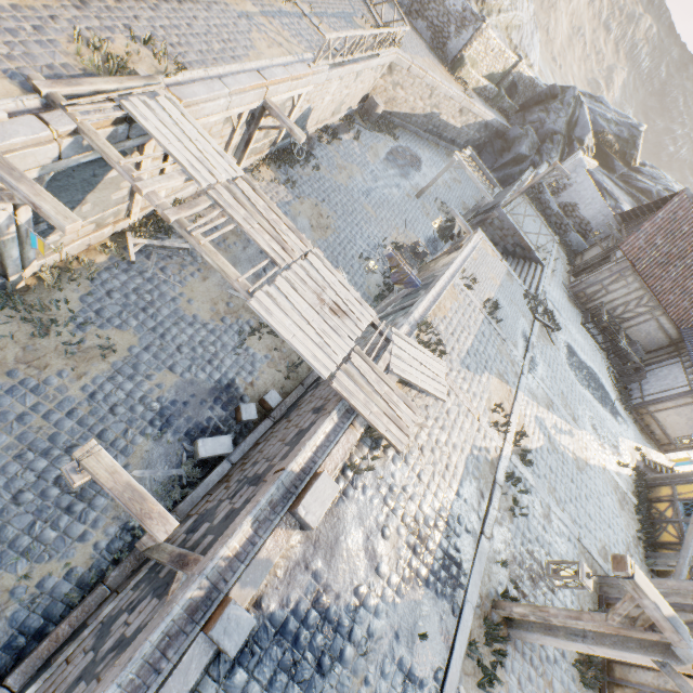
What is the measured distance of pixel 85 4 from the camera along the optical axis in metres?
7.12

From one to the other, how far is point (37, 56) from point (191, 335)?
5736 millimetres

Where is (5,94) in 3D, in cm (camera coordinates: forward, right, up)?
(539, -530, 392)

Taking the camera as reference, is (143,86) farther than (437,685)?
Yes

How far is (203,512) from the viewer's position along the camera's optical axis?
21.5ft

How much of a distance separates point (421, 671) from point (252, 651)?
294 centimetres

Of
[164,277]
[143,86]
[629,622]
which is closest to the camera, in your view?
[629,622]

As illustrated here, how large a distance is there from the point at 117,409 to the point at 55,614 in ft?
11.4

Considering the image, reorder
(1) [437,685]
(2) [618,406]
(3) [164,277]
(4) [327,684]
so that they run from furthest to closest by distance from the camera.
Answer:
(2) [618,406]
(3) [164,277]
(1) [437,685]
(4) [327,684]

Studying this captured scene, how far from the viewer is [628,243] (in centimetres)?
1698

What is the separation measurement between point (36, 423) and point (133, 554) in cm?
306

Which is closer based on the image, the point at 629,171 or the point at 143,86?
the point at 143,86

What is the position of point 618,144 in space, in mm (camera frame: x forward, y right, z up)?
(31812, 25003, 18541)

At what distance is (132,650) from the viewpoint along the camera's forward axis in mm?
3809

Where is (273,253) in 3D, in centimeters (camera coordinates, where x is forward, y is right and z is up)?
(692, -146, 185)

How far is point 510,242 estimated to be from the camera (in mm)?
19000

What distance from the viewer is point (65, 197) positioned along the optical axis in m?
6.73

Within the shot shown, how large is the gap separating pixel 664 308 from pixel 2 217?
2446cm

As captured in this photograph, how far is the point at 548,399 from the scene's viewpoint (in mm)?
12188

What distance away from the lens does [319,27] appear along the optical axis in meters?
13.8

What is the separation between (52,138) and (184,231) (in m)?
2.32

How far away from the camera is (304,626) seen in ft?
15.7

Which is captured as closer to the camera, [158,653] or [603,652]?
[158,653]
